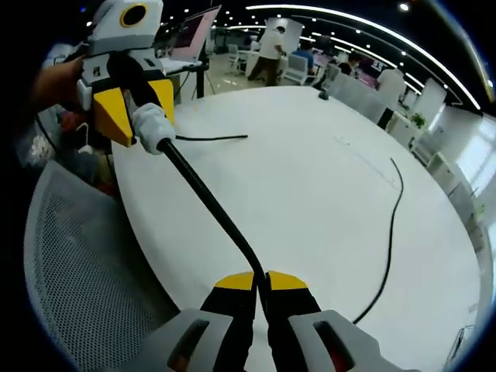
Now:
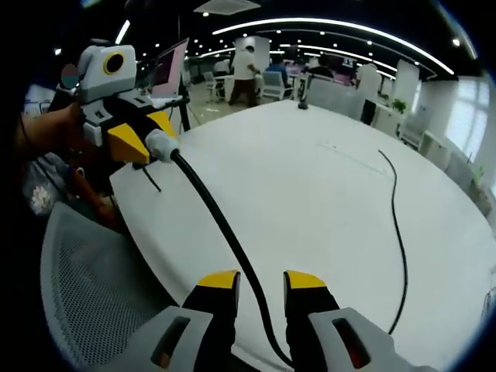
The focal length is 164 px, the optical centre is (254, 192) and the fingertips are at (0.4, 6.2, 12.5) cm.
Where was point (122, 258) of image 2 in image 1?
[110, 223]
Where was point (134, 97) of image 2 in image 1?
[145, 57]
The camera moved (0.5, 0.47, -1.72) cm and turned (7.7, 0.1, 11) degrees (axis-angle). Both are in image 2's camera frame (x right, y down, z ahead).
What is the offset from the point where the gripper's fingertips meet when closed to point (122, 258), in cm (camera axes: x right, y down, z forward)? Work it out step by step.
Match in image 1: (110, 223)
Lens distortion: too large to triangulate
Depth by eye: about 19.9 cm
Right of the camera: about -23.0 cm
Down from the camera: about 11.6 cm
Offset = (right, down, depth) - fingertips = (-23.0, 11.6, 19.9) - (0.4, 6.2, 12.5) = (-23.4, 5.4, 7.4) cm
Is that point where the fingertips would close? no
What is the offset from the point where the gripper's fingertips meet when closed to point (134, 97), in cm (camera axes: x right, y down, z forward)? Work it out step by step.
Match in image 1: (145, 57)
Lens distortion: too large to triangulate
Depth by eye: about 13.3 cm
Right of the camera: about -14.6 cm
Down from the camera: about -11.5 cm
Offset = (right, down, depth) - fingertips = (-14.6, -11.5, 13.3) - (0.4, 6.2, 12.5) = (-15.0, -17.7, 0.8) cm
Is that point where the fingertips would close? no
